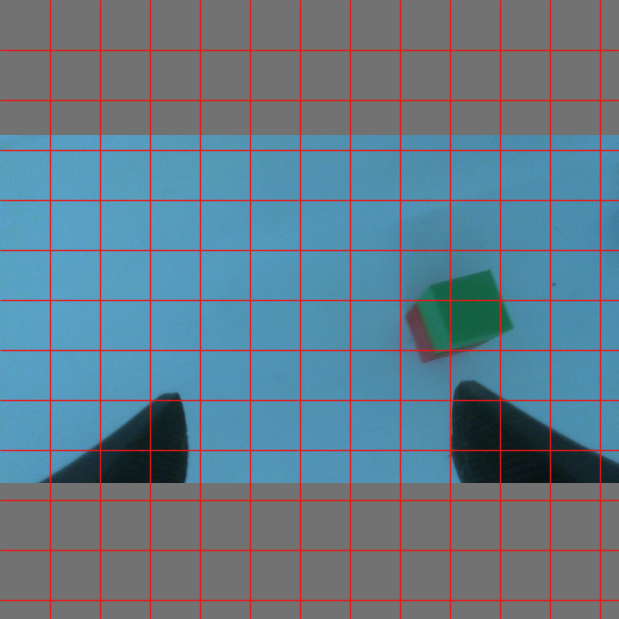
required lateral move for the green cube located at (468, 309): right
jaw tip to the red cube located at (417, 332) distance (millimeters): 292
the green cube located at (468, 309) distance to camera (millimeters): 313
